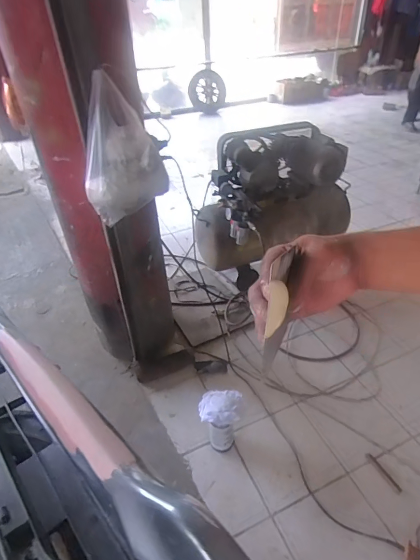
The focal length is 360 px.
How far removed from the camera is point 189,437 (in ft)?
4.583

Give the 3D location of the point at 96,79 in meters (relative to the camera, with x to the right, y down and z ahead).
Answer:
(-0.306, -0.539, 0.973)

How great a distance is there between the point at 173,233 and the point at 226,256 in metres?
0.883

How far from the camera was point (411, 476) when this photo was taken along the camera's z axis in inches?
49.30

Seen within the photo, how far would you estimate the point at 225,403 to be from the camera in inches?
48.64

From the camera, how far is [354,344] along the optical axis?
173.1cm

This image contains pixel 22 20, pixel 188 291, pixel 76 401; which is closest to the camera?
pixel 76 401

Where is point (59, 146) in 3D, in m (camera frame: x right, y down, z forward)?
(-0.482, -0.426, 1.156)

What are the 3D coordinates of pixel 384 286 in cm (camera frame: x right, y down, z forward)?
(18.6, 0.7, 38.5)

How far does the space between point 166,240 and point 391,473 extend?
1.945 metres

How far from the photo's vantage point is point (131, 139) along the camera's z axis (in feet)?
3.482

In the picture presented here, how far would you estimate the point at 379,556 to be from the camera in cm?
107.4

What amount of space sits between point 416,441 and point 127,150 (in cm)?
145.2

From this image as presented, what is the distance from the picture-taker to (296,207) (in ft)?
6.213

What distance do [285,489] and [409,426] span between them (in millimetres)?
574

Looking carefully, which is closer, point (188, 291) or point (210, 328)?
point (210, 328)

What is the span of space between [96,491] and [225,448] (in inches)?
41.22

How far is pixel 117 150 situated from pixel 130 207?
0.173 metres

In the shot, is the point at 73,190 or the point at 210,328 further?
the point at 210,328

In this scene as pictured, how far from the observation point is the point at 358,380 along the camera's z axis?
1.593m

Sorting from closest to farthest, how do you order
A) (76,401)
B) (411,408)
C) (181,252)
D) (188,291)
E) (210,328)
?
1. (76,401)
2. (411,408)
3. (210,328)
4. (188,291)
5. (181,252)

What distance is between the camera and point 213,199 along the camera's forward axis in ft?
6.520

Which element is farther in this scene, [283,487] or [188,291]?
[188,291]
